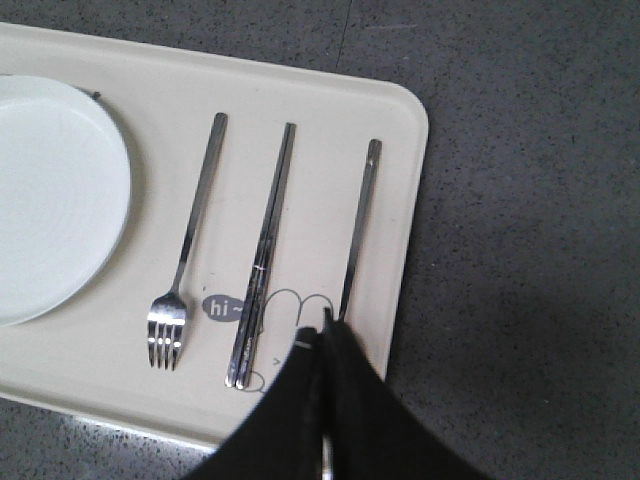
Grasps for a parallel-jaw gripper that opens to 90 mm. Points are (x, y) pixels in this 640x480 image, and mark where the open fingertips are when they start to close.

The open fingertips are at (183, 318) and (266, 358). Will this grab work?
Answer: No

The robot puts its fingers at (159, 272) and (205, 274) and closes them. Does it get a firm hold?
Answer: Yes

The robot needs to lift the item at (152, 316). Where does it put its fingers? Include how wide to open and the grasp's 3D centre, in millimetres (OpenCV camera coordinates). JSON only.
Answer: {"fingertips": [[147, 297], [206, 309]], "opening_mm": 42, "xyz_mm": [-95, 51, 333]}

